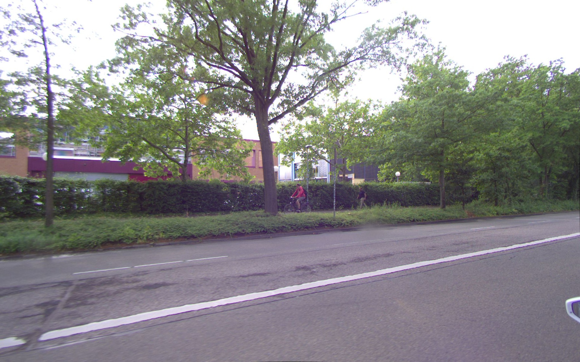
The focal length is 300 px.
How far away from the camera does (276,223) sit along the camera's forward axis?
37.1 ft

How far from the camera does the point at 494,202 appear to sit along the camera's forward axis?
20.2m

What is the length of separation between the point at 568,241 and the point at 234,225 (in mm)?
9606

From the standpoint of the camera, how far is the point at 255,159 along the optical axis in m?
36.5

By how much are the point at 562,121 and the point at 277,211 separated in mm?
23230

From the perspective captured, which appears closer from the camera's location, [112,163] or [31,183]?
[31,183]

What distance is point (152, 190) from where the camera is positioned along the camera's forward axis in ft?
60.0

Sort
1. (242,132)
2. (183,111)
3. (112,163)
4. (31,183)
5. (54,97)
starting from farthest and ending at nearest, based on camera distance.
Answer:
1. (112,163)
2. (242,132)
3. (183,111)
4. (31,183)
5. (54,97)

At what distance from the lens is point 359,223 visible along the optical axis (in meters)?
13.1

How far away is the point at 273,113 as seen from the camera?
14236 mm

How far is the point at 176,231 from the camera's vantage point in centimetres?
945

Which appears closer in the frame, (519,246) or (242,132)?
(519,246)

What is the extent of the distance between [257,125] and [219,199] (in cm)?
785

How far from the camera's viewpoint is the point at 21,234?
756 centimetres

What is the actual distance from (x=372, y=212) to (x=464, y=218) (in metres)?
5.35

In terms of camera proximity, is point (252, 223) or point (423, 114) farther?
point (423, 114)

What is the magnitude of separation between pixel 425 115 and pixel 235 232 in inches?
521

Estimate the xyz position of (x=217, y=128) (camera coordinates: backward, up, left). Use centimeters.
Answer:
(-2211, 387, 558)

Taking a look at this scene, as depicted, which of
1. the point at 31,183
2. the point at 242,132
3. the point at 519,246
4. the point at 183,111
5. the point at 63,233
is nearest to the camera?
the point at 519,246

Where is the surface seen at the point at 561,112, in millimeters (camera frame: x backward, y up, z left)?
(-22629, 5172, -20462)

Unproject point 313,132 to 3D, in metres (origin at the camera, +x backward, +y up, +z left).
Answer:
(-24.81, 4.08, -1.75)

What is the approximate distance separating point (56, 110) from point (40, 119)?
118cm

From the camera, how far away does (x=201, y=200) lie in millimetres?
18463
